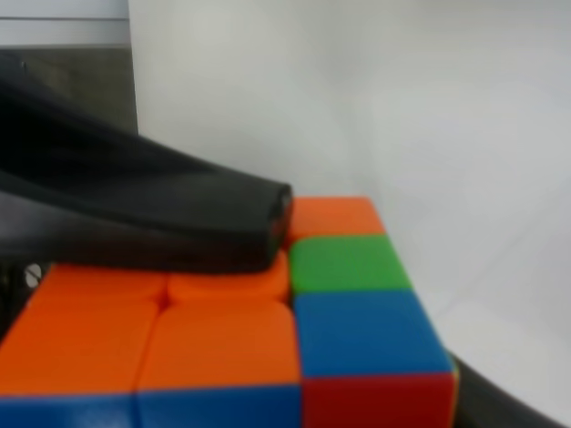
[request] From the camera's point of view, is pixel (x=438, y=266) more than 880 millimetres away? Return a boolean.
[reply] false
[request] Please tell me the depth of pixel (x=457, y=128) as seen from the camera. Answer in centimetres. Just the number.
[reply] 36
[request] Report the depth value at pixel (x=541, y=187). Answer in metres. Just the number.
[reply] 0.32
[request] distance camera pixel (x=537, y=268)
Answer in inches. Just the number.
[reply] 13
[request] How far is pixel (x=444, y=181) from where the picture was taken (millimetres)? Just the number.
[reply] 373
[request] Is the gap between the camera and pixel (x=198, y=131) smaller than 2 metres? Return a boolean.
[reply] true
